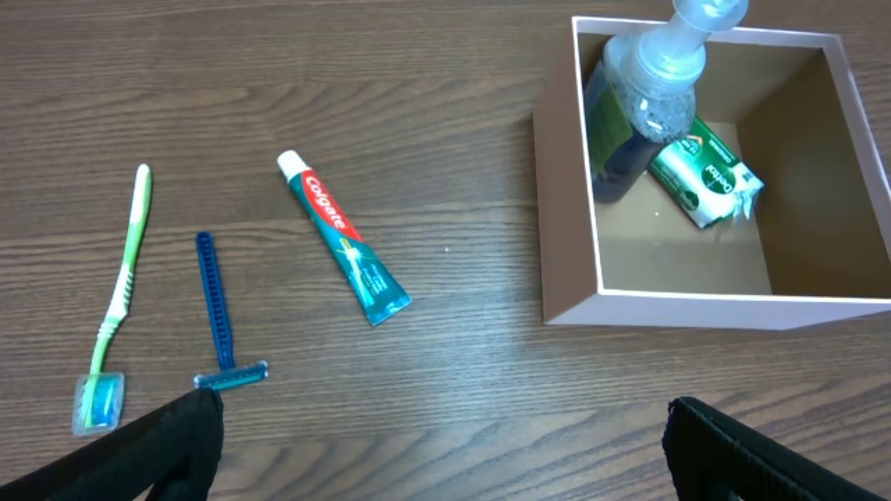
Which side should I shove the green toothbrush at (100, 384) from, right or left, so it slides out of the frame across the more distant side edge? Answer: left
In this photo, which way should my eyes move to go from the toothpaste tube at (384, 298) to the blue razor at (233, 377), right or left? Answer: left
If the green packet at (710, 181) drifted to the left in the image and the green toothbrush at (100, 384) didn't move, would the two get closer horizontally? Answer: yes
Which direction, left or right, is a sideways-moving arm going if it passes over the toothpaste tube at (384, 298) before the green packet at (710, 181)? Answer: right
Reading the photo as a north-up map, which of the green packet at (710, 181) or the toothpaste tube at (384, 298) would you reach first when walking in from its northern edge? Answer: the green packet
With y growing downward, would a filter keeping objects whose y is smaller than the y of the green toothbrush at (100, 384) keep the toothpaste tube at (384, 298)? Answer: yes
